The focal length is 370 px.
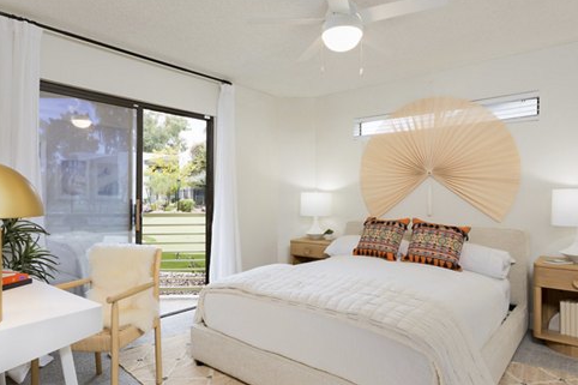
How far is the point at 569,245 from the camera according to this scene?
331cm

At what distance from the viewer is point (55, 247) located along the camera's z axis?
306 centimetres

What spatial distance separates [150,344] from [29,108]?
2.07 metres

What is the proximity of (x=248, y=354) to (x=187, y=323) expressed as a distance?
1.54 meters

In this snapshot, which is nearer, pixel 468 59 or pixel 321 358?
pixel 321 358

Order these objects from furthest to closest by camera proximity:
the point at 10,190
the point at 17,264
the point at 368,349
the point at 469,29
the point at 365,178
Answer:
the point at 365,178
the point at 469,29
the point at 17,264
the point at 368,349
the point at 10,190

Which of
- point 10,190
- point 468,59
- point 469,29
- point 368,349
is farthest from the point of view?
point 468,59

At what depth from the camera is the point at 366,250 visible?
12.0 feet

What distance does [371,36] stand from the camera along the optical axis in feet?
10.4

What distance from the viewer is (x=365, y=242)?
3.69 metres

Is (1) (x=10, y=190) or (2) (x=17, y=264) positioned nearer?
(1) (x=10, y=190)

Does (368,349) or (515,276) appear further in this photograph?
(515,276)

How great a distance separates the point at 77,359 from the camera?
8.88 ft

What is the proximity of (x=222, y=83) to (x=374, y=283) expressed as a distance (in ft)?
9.62

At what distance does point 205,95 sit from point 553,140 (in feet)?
11.3

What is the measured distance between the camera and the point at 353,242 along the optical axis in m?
3.92

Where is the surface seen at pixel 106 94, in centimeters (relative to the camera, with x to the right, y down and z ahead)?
(-168, -90, 338)

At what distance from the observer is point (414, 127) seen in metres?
4.15

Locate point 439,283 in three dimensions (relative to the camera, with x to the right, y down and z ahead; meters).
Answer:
(1.04, 0.64, 2.62)

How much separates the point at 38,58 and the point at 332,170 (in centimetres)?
327

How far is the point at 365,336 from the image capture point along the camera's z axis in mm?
1846

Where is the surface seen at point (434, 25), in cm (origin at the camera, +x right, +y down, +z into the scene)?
(113, -129, 298)

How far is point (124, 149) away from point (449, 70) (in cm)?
340
